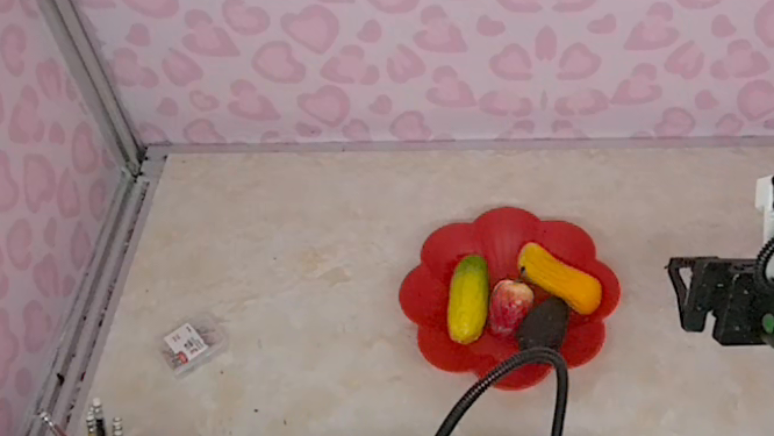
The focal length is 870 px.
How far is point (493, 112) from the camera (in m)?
1.23
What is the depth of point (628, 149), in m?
1.23
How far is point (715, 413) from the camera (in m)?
0.97
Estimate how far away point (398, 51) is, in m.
1.15
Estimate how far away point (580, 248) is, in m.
1.07
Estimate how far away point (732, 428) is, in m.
0.96
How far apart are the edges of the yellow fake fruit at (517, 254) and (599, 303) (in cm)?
11.5
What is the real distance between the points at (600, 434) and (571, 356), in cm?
9.0
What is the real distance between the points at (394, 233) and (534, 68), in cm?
29.1
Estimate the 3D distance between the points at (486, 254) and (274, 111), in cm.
38.5
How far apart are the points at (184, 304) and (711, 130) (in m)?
0.76
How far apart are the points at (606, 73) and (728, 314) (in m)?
0.55
